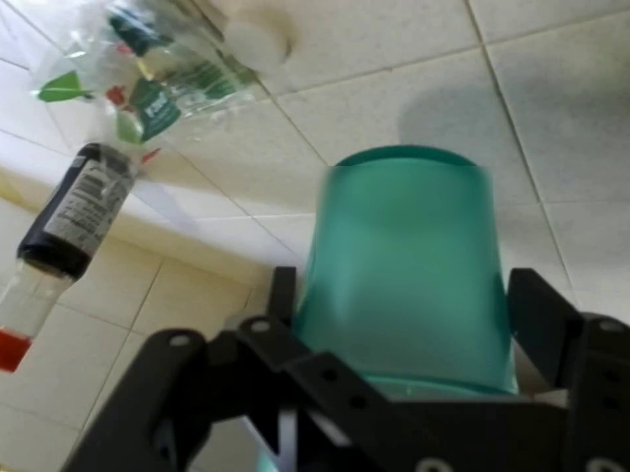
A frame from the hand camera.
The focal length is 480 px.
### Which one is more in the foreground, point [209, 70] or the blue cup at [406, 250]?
the blue cup at [406, 250]

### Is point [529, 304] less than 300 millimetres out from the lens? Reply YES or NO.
YES

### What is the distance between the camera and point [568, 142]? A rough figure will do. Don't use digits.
two hundred twenty-one millimetres

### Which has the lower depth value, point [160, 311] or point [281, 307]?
point [281, 307]

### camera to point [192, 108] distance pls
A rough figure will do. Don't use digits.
two hundred eighty millimetres

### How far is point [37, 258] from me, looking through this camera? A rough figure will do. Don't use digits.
three hundred thirty-two millimetres

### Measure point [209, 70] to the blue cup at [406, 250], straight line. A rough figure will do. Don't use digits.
one hundred fifty-eight millimetres

